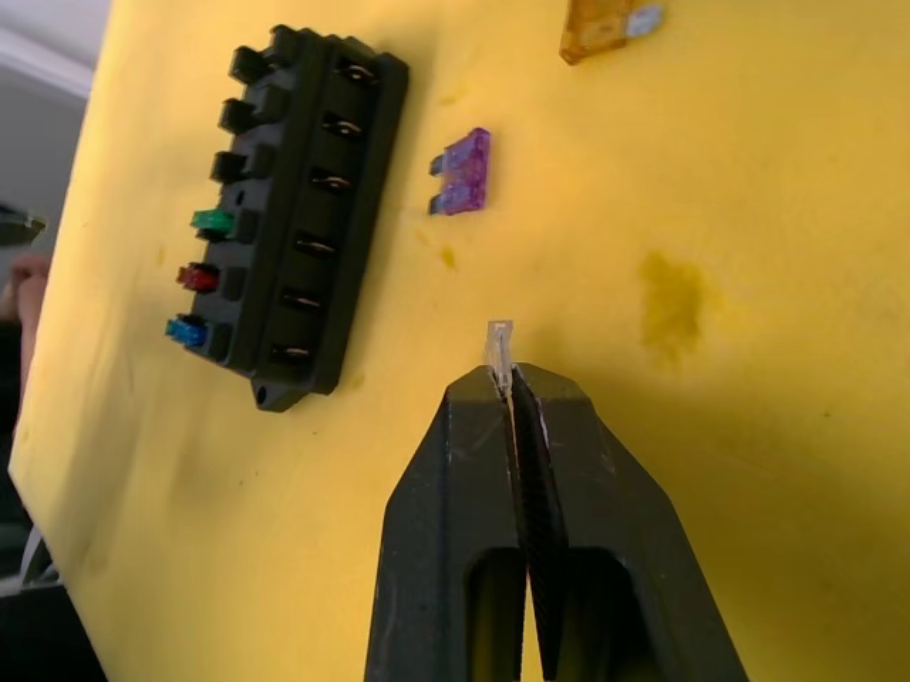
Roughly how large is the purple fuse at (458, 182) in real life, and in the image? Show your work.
Actual size ≈ 1.8 cm
Opposite edges: (457, 213), (461, 139)
Apparent size = √((461 − 457)² + (213 − 139)²) = 74 px
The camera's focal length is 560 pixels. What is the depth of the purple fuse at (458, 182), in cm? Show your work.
Distance from the camera = focal length × actual size / apparent size = 560 × 1.8 / 74 = 13.6 cm
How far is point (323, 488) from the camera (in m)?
0.15
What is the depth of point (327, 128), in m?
0.15
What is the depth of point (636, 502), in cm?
6.8
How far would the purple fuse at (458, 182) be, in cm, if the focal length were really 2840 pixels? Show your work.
Distance from the camera = focal length × actual size / apparent size = 2840 × 1.8 / 74 = 69.1 cm
